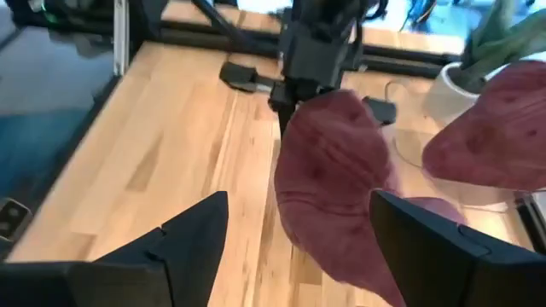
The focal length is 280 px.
Along the approach direction, how far is the hat seen at (486, 152) past the fingertips? [inches] Just the number.
Answer:
8.6
Am I to the right of the hat seen at (486, 152), meaning I should slide left? (Y/N)
Answer:
N
